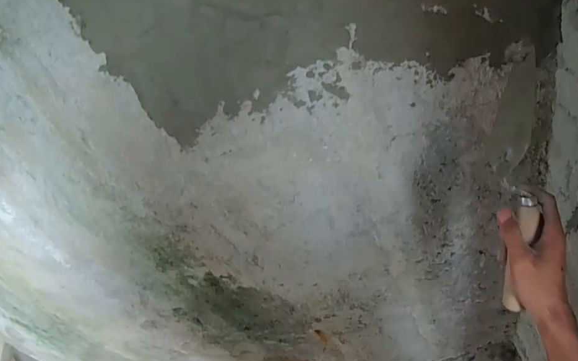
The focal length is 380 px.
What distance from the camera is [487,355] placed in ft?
3.58

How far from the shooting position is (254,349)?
1086 mm

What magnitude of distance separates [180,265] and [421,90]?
58.8 cm

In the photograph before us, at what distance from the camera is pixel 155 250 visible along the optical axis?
764 mm

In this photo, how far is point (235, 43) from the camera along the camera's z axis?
0.47 meters

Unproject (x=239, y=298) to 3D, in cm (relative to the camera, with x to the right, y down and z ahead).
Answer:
(-12.3, 27.3, 87.0)

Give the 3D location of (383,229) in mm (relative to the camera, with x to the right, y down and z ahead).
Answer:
(177, 92, 697)

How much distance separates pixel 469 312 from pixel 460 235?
0.37 meters

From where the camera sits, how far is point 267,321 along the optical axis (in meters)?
0.96

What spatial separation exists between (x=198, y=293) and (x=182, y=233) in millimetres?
214

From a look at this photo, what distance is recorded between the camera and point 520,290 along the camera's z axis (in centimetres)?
31.6

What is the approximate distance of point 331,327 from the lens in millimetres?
983

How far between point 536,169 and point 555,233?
1.050ft

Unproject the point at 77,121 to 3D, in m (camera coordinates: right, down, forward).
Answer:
(-0.347, -0.105, 0.548)

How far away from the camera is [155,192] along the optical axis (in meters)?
0.65

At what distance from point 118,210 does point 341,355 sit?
0.83m

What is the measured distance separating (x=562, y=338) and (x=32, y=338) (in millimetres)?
1587

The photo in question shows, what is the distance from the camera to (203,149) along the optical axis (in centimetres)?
58.2
